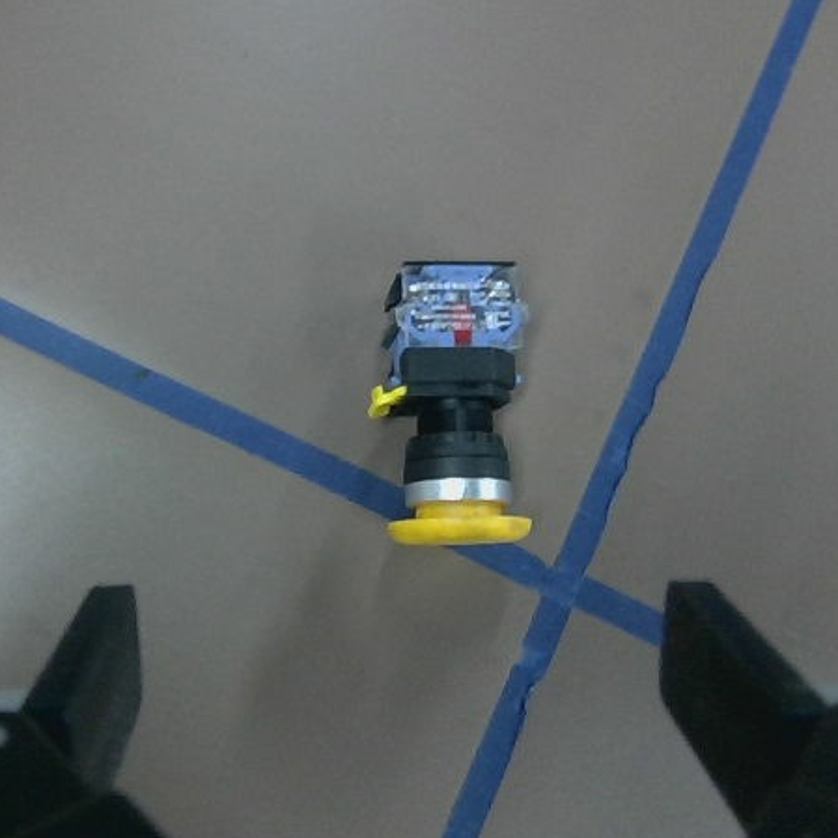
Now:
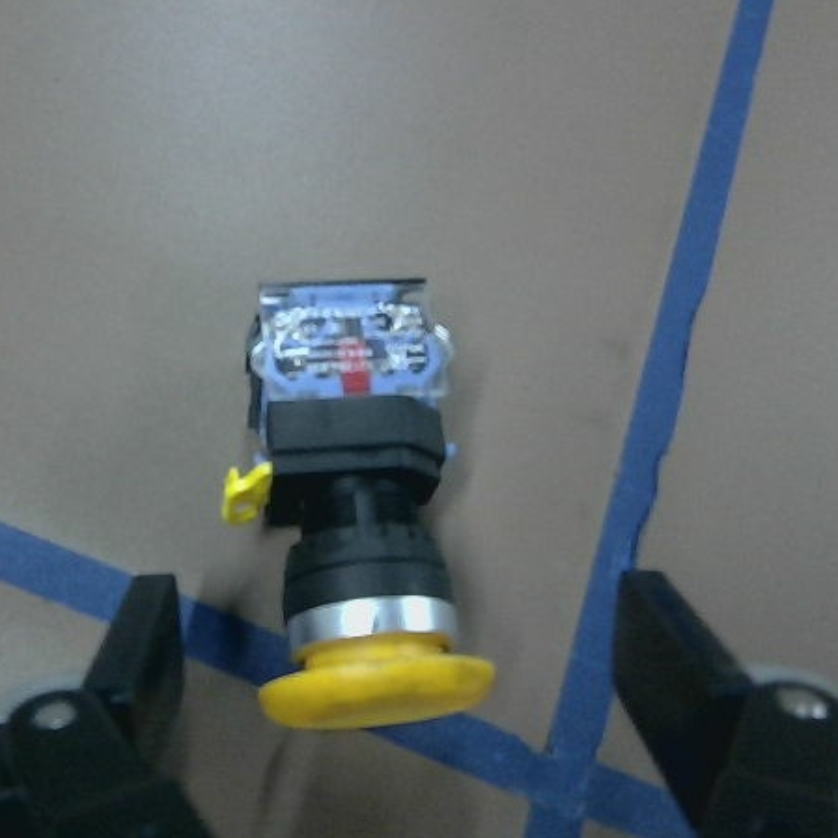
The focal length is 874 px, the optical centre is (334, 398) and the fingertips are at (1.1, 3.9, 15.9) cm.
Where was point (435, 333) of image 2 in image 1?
[518, 304]
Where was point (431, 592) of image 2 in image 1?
[498, 475]
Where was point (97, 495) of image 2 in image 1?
[280, 384]
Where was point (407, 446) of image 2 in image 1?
[492, 382]
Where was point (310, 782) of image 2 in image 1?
[407, 572]
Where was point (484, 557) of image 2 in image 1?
[529, 442]
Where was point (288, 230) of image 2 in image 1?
[414, 189]
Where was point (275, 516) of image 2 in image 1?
[399, 411]
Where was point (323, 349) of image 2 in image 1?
[443, 312]
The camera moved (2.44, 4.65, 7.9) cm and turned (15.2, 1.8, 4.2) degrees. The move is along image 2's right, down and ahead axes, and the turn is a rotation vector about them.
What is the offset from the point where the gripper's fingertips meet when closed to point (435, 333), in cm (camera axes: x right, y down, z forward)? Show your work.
Match in image 1: (518, 304)
Lens distortion: small
Corrected for the turn = (518, 304) rotated by (-15.2, -1.8, -4.2) degrees = (491, 525)
Parallax in y = 525 - 333 = 192 px
Pixels from centre = 525 - 398 = 127 px
Depth = (focal length * move down - pixels from centre * move ahead) / parallax = (874 * 4.65 - 127 * 7.9) / 192 = (4064.1 - 1003.3) / 192 = 3060.8 / 192 = 15.9 cm
Right of the camera = (x - centre x) * depth / focal length = (435 - 334) * 15.9 / 874 = 1.8 cm
Down from the camera = (y - centre y) * depth / focal length = (333 - 398) * 15.9 / 874 = -1.2 cm
Offset = (right, down, depth) - fingertips = (1.8, -1.2, 15.9) - (1.1, 3.9, 15.9) = (0.7, -5.1, 0.0) cm
Between the fingers? no
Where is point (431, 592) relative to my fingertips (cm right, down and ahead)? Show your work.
Match in image 1: (498, 475)
Lens distortion: small
Corrected for the turn = (498, 475) rotated by (-15.2, -1.8, -4.2) degrees = (493, 706)
Parallax in y = 706 - 592 = 114 px
Pixels from centre = 706 - 398 = 308 px
Depth = (focal length * move down - pixels from centre * move ahead) / parallax = (874 * 4.65 - 308 * 7.9) / 114 = (4064.1 - 2433.2) / 114 = 1630.9 / 114 = 14.3 cm
Right of the camera = (x - centre x) * depth / focal length = (431 - 334) * 14.3 / 874 = 1.6 cm
Down from the camera = (y - centre y) * depth / focal length = (592 - 398) * 14.3 / 874 = 3.2 cm
Offset = (right, down, depth) - fingertips = (1.6, 3.2, 14.3) - (1.1, 3.9, 15.9) = (0.5, -0.7, -1.6) cm
Between the fingers? yes
